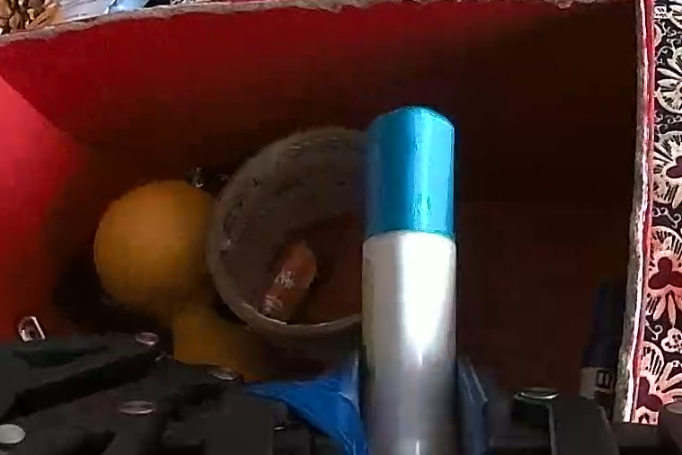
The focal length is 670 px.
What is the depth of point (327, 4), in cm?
20.6
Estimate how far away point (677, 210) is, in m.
0.274
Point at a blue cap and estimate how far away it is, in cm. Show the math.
Location: (409, 141)
Edges: (410, 107), (410, 230)
Span in the image = 230 - 107 = 123 px
Actual span ≈ 2.7 cm
Distance = focal length · actual span / span in the image = 670 · 2.7 / 123 = 14.7 cm
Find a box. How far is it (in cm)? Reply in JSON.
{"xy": [45, 125], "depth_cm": 31.4}
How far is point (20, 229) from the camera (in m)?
0.304
